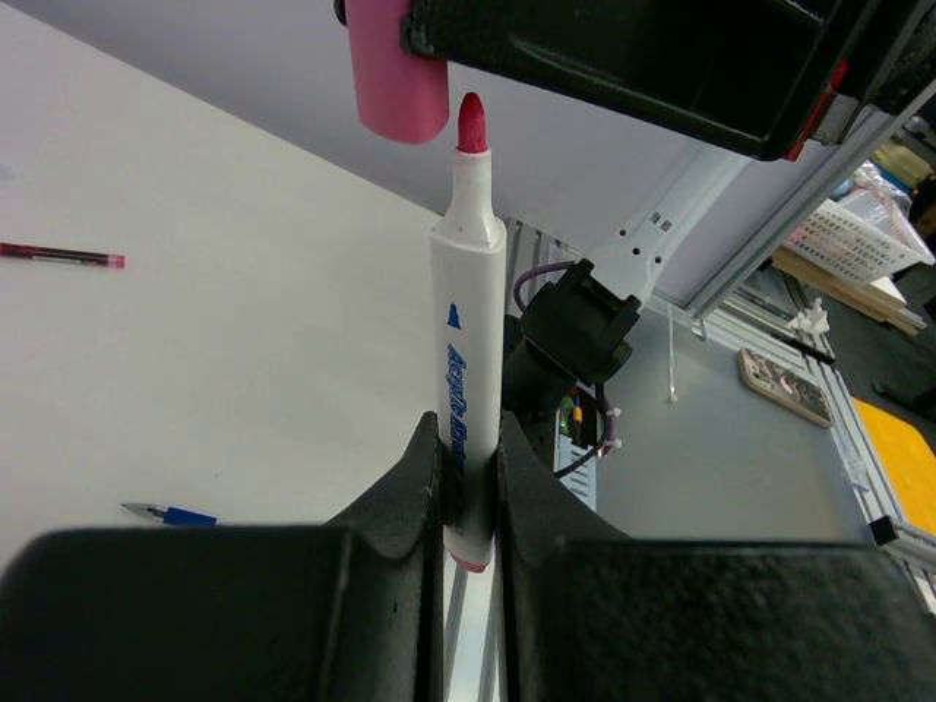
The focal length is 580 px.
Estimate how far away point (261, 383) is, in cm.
44.0
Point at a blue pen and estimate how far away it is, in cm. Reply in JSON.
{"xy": [167, 515], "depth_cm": 34.6}
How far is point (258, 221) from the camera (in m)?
0.557
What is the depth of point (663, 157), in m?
0.690
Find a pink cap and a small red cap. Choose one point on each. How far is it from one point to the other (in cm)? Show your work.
Pink cap: at (401, 88), depth: about 7.2 cm
Small red cap: at (473, 127), depth: about 7.9 cm
Offset in the image plane: about 0.9 cm
Depth offset = 7.9 - 7.2 = 0.7 cm
Distance = sqrt(offset in the image plane^2 + depth offset^2) = sqrt(0.9^2 + 0.7^2) = 1.1 cm
